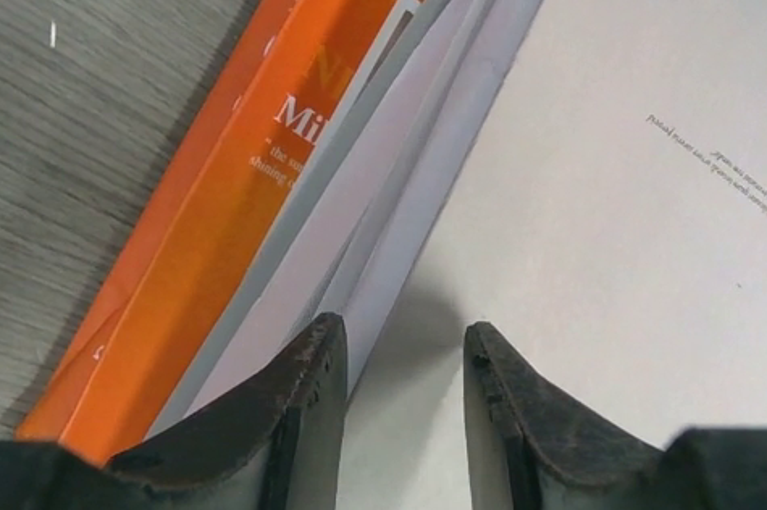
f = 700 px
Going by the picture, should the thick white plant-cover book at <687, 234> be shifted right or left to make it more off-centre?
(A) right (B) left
(A)

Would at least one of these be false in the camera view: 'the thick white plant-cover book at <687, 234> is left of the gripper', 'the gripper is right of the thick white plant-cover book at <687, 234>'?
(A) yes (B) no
(A)

